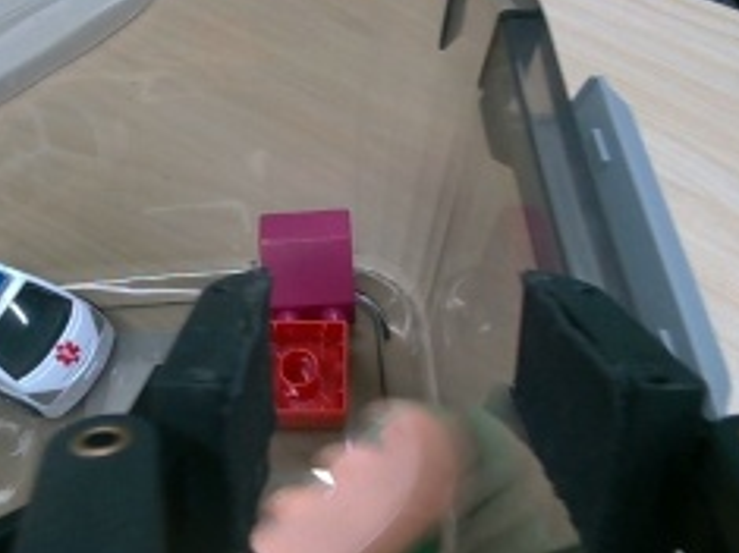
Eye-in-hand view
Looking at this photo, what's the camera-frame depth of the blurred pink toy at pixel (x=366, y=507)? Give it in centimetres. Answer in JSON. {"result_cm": 21.0}
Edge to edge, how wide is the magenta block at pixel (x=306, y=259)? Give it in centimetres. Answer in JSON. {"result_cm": 3.0}
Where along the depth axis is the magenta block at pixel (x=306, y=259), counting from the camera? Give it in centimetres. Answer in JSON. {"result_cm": 23.4}
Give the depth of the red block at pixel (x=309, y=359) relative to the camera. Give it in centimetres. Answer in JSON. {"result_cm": 22.5}
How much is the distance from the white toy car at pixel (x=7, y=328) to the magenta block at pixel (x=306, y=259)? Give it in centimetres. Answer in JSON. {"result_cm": 9.9}
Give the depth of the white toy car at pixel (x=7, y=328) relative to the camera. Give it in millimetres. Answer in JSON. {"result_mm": 220}
